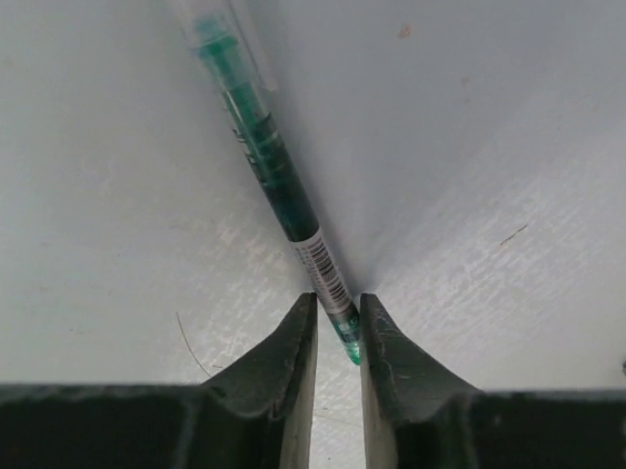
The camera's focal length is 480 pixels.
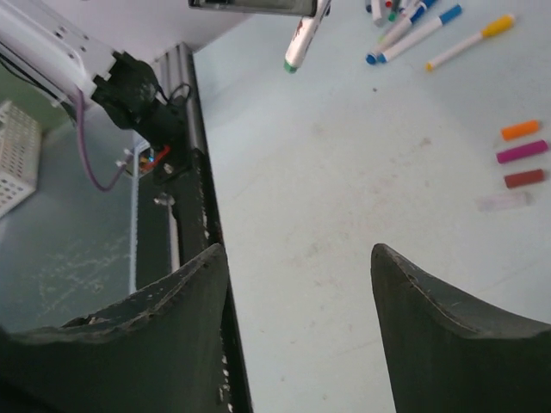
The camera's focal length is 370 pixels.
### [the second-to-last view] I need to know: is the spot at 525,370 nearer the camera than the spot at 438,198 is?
No.

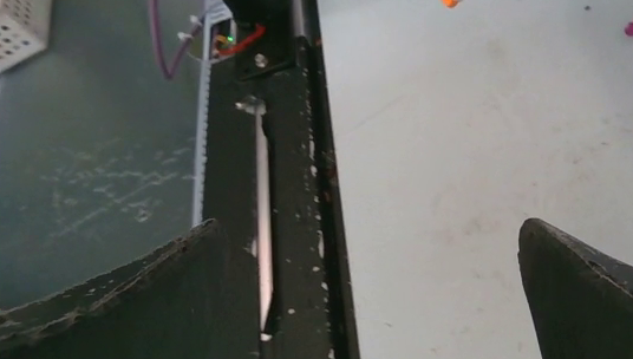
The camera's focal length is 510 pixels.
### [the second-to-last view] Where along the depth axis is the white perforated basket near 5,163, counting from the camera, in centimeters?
77

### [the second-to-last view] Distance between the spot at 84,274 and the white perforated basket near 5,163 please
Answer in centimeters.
37

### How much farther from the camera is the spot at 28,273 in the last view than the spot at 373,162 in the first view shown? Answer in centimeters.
44

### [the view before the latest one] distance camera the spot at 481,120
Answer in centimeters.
38

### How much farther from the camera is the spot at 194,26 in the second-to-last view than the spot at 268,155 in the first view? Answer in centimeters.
71

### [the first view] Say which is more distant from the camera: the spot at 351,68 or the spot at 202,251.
spot at 202,251

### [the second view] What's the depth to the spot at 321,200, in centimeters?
43

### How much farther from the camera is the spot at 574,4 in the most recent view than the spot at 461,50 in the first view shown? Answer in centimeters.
33

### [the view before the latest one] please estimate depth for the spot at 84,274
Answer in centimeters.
57

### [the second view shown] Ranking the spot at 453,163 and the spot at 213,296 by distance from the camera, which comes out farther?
spot at 453,163

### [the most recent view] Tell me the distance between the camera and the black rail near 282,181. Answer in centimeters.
48

